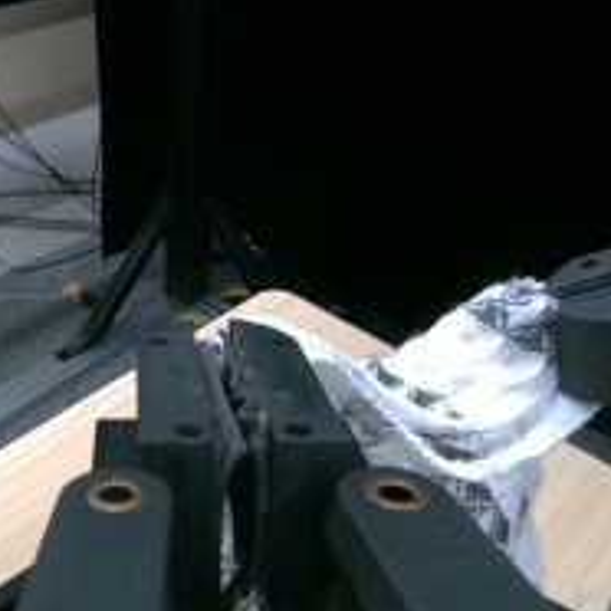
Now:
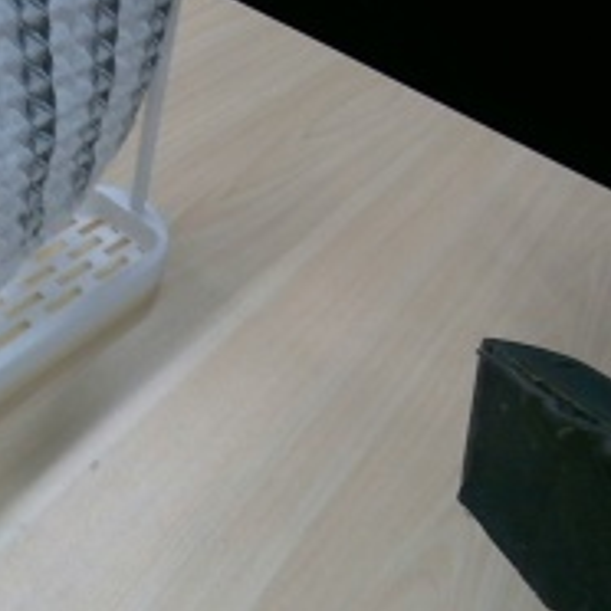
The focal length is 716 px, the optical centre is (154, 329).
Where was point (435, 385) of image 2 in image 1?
out of view
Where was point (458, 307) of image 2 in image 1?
out of view
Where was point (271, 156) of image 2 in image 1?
out of view
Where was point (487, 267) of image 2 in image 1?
out of view
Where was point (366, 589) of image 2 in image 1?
out of view
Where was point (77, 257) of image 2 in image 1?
out of view
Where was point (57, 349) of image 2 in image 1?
out of view
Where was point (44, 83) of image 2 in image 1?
out of view
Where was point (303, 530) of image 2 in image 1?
out of view
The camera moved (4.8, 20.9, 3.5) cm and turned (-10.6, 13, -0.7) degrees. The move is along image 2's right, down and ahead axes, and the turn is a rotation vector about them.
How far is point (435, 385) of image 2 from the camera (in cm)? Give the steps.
Same point in image 1: out of view, so can't triangulate
Depth by eye: about 34.3 cm
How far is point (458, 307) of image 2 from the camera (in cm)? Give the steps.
Same point in image 1: out of view, so can't triangulate
Depth by eye: about 38.2 cm
